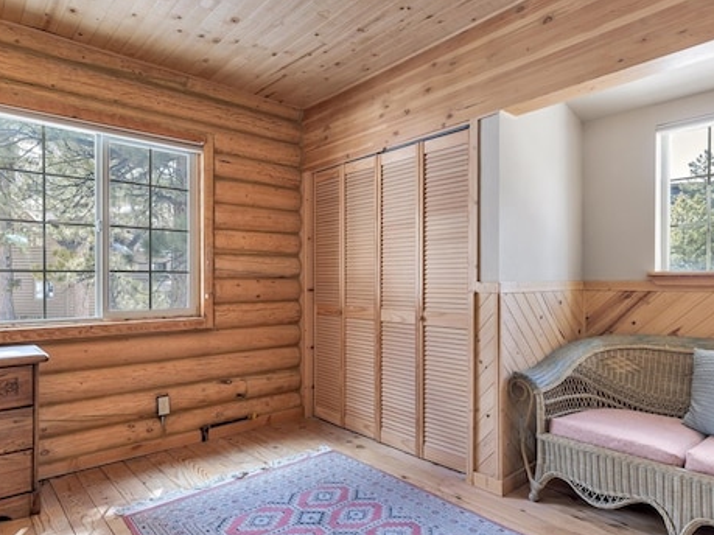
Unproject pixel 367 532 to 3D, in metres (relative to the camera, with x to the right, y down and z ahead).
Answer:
(0.05, 1.30, 2.22)

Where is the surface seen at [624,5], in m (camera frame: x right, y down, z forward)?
(1.24, -1.21, 2.23)

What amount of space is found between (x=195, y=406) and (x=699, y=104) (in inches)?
158

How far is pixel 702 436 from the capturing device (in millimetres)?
2338

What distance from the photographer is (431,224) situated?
3.13m

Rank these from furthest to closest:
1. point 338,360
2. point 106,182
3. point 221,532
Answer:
point 338,360
point 106,182
point 221,532

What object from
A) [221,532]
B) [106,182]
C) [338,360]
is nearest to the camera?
[221,532]

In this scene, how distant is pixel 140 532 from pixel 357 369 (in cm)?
188

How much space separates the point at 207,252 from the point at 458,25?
7.49ft

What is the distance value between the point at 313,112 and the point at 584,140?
2.18 metres

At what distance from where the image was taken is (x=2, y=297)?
9.26ft

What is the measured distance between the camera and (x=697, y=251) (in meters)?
3.05

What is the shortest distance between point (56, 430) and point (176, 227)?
156 cm

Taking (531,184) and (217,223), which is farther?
(217,223)

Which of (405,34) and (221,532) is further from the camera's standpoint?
(405,34)

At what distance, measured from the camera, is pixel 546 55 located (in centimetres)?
251

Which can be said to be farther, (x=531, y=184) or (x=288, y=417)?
(x=288, y=417)

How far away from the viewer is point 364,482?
9.08 ft

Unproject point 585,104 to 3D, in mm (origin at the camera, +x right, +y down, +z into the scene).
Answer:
(1595, -1127, 3326)

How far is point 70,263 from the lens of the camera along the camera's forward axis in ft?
10.1

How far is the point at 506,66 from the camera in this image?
8.81 feet

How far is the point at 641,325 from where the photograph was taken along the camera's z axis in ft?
10.3

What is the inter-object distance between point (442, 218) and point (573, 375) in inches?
49.7
